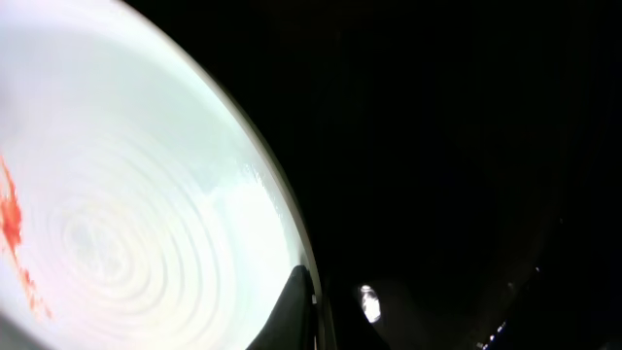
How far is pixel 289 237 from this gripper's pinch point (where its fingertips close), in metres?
0.016

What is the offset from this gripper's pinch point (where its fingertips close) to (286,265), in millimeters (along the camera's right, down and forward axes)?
(-7, -6, 4)

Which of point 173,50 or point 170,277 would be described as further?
point 170,277

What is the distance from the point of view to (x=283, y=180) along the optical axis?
0.090 meters

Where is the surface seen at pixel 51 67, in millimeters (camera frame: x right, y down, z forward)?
(-78, -32, 95)

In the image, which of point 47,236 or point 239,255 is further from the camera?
point 47,236

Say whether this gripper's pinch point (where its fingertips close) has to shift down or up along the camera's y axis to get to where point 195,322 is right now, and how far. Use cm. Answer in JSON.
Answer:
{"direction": "down", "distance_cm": 2.3}

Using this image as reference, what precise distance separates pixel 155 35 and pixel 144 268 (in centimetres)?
8.4

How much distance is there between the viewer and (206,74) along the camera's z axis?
0.084 m

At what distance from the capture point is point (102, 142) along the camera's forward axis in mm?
102

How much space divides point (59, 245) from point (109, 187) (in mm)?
44

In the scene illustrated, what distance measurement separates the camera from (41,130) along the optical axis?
0.107m

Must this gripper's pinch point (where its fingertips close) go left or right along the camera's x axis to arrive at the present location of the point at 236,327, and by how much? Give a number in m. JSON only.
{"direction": "left", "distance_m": 0.026}

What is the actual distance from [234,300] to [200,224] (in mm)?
31

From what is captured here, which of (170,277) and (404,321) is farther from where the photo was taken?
(170,277)

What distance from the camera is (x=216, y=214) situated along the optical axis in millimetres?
100

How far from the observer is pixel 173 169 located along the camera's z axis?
9.8 centimetres

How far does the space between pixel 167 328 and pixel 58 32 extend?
0.367 ft

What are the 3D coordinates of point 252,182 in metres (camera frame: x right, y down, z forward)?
(-0.016, 0.003, 0.092)

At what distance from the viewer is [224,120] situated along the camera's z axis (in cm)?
8.8

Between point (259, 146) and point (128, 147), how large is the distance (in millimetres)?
46

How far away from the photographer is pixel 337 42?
0.076m

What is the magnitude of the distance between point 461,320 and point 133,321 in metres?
0.127

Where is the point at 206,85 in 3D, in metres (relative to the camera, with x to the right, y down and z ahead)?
(-0.028, -0.024, 0.085)

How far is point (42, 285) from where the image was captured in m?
0.137
